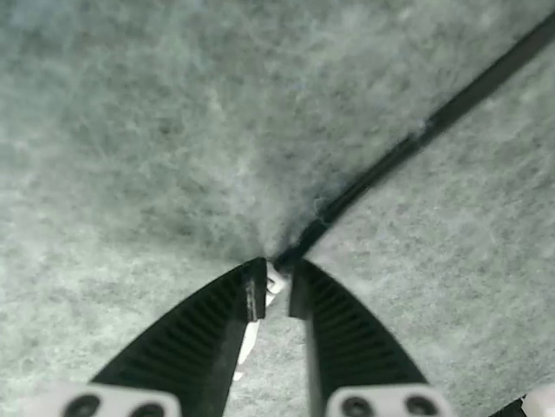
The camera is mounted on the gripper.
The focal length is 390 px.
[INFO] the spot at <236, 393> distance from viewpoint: 17.7cm
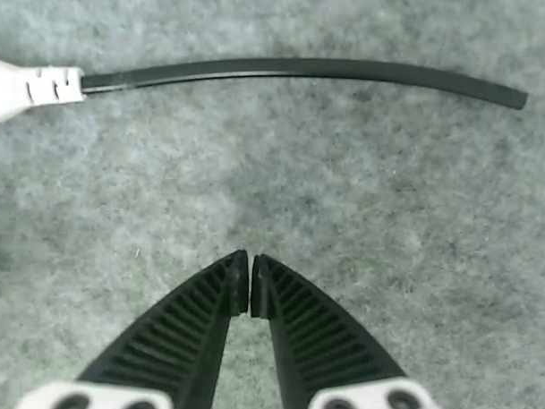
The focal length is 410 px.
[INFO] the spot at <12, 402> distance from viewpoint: 14.8cm
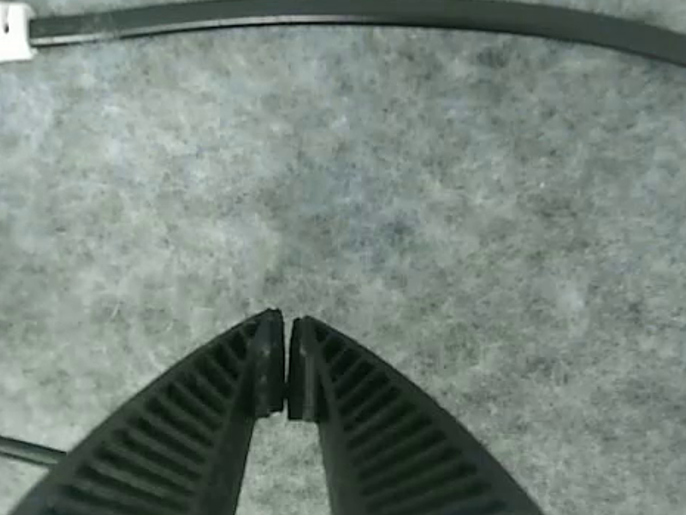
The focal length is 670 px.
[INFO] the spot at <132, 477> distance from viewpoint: 8.8cm
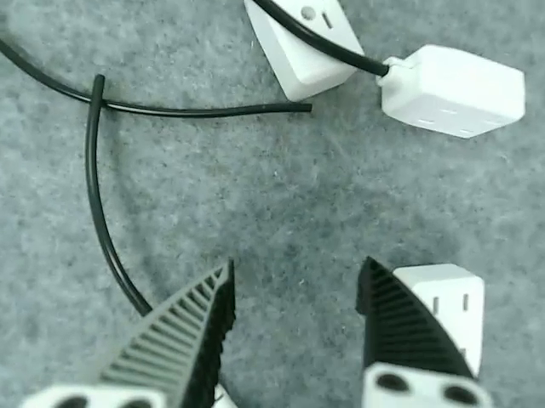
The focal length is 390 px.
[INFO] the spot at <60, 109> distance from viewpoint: 13.6cm
